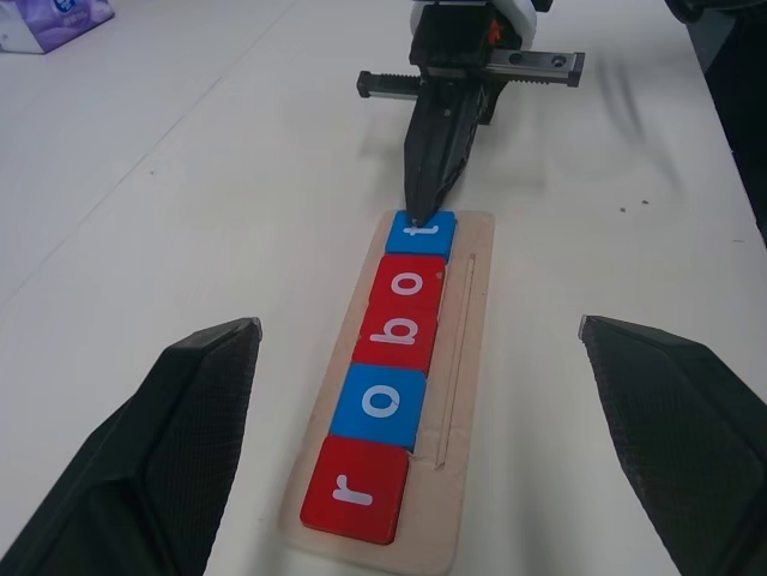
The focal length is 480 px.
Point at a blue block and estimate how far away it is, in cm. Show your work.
Pixel: (381, 399)
Edges: (340, 396), (420, 412)
Size in the image = sqrt((420 - 340)^2 + (412 - 396)^2) = 82 px
True size ≈ 3.1 cm
Distance = focal length * true size / size in the image = 480 * 3.1 / 82 = 18.1 cm
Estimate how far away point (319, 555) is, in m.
0.151
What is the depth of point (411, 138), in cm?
24.0
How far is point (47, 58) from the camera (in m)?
0.549
